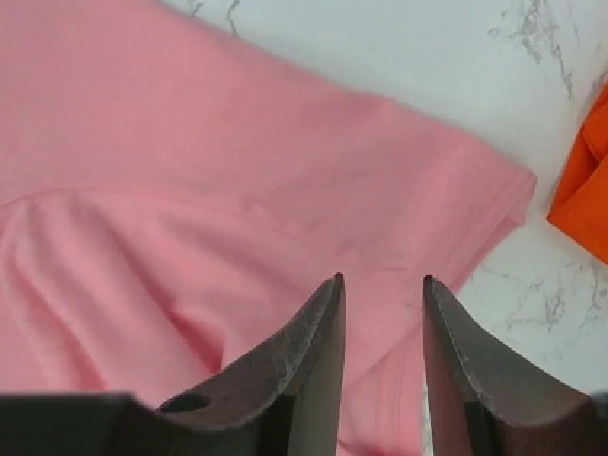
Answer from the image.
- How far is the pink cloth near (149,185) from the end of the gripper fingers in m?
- 0.162 m
